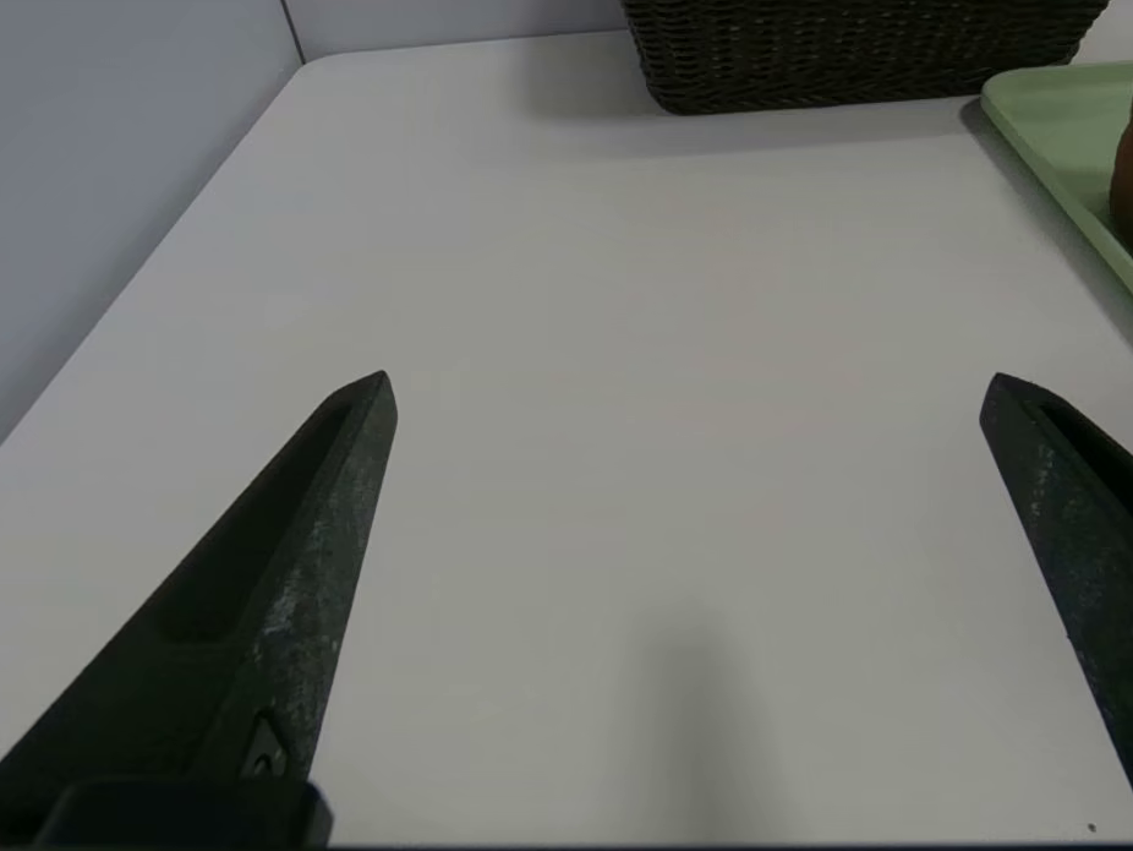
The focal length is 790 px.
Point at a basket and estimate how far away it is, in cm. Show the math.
Location: (754, 44)
Edge pixels: (636, 46), (1076, 46)
Size in pixels = 1076 − 636 = 440 px
Actual size ≈ 24.0 cm
Distance from the camera = focal length × actual size / size in pixels = 790 × 24.0 / 440 = 43.1 cm
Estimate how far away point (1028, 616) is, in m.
0.209
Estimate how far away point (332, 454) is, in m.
0.099
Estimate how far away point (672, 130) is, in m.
0.432
